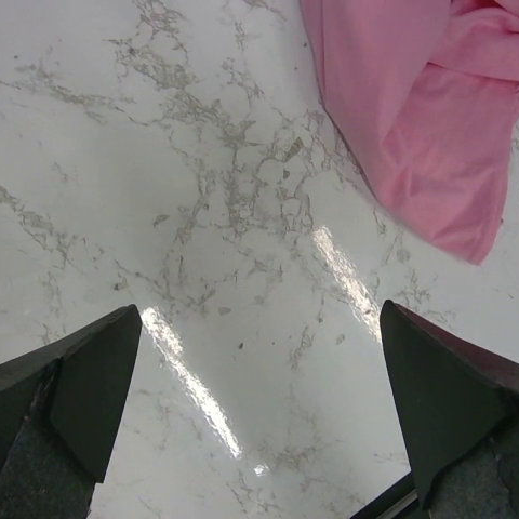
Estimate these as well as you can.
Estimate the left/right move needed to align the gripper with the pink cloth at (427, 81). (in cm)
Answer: right: 14.8
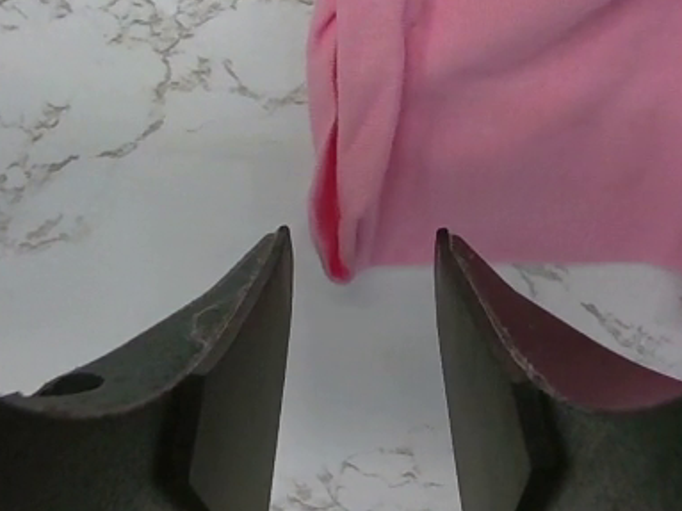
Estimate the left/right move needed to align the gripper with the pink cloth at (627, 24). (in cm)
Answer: right: 5.6
